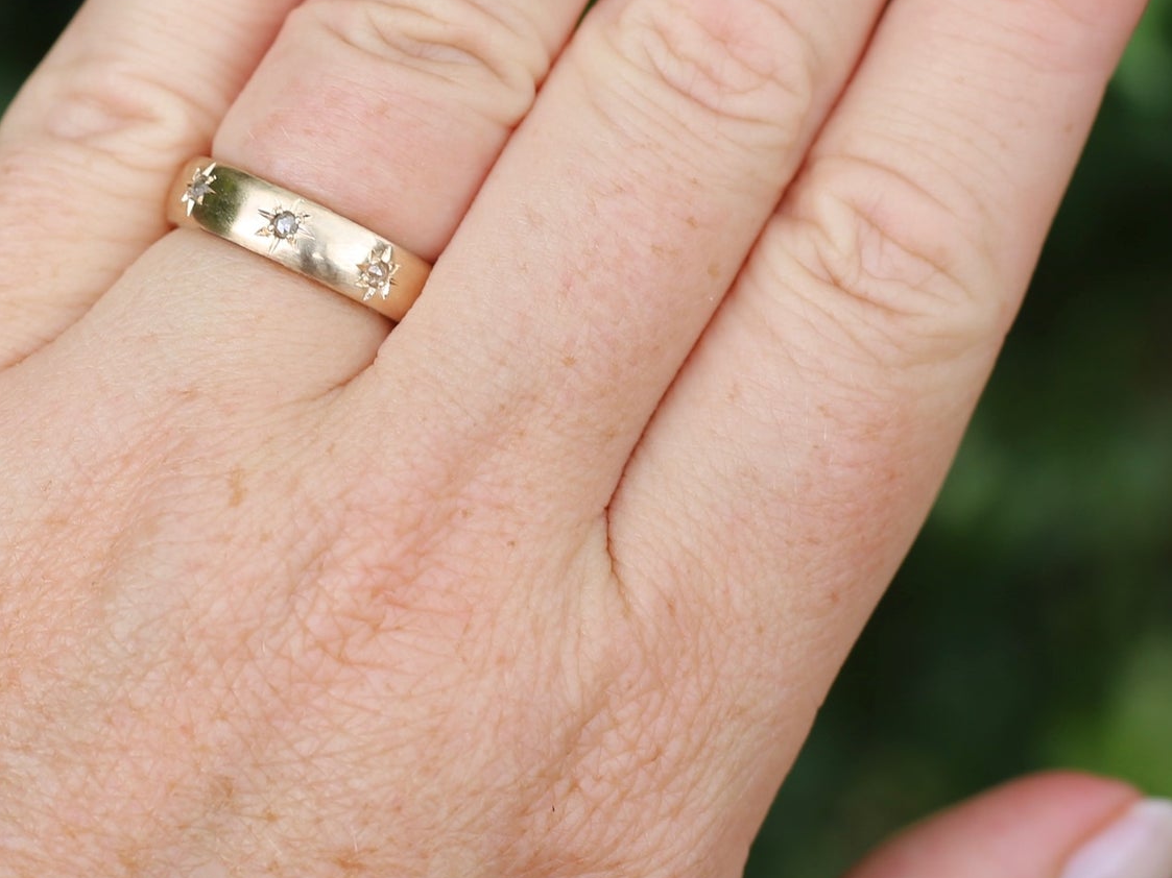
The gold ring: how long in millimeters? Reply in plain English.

The estimate for the length of the gold ring is 20 millimeters.

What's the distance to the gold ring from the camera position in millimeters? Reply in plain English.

As far as I can tell, the gold ring is 192 millimeters from the camera.

